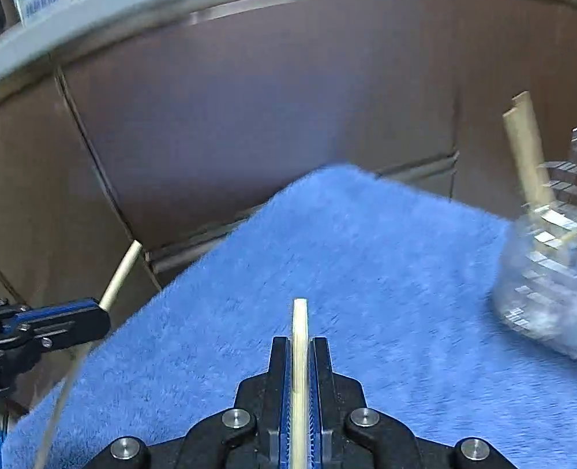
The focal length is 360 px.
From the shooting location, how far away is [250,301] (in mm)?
352

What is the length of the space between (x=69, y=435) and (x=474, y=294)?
16.32 inches

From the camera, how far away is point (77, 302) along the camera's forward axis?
0.158m

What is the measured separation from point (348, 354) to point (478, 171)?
519 mm

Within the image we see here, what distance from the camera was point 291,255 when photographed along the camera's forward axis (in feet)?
1.292

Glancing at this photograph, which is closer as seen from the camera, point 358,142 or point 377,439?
point 377,439

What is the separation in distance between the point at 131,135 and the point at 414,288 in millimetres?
369

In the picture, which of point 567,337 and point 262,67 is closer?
point 567,337

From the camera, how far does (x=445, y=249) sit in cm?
35.5

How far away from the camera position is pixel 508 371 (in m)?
0.234

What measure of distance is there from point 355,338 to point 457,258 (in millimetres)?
143

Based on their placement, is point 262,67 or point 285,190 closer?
point 262,67

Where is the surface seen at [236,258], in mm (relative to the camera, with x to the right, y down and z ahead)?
(-60, 27, 408)

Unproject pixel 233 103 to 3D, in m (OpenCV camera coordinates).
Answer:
(-0.069, -0.165, 0.422)

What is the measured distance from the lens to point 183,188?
18.40 inches

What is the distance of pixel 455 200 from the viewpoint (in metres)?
0.647

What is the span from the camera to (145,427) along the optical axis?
0.839 ft

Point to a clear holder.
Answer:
(573,290)
